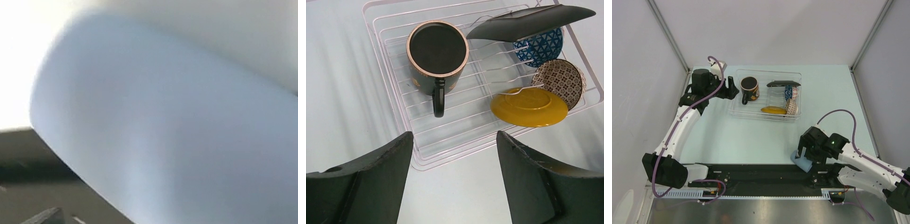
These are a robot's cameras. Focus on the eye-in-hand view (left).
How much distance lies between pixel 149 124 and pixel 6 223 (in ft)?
0.685

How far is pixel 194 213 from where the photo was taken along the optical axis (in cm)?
12.7

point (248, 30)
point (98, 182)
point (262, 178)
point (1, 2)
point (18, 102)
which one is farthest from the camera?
point (18, 102)

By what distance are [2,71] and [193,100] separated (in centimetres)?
12.8

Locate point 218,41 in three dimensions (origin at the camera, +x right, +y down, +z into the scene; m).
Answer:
(0.028, -0.028, 0.171)

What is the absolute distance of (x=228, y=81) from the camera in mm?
133

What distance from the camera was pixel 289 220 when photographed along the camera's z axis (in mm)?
117

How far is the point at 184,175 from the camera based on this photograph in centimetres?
12.6

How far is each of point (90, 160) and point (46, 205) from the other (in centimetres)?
14.4

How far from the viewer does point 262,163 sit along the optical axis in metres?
0.120

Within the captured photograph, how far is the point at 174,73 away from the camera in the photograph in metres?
0.132

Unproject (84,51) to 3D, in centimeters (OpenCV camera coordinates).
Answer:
(-2.1, -1.9, 14.1)

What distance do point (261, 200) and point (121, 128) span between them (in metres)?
0.048

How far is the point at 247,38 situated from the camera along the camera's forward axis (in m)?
0.166

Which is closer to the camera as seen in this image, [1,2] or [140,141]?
[140,141]

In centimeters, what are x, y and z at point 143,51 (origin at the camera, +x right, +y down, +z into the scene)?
(-0.1, -1.9, 13.8)

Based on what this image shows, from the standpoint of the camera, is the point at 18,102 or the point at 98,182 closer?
the point at 98,182

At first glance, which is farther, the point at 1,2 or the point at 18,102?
the point at 18,102

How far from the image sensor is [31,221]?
0.132 meters

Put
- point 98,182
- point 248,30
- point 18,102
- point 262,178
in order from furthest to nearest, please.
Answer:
1. point 18,102
2. point 248,30
3. point 98,182
4. point 262,178

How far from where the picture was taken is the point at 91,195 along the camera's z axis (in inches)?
9.87

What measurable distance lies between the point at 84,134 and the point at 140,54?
1.24 inches

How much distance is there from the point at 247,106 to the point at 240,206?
0.031 m
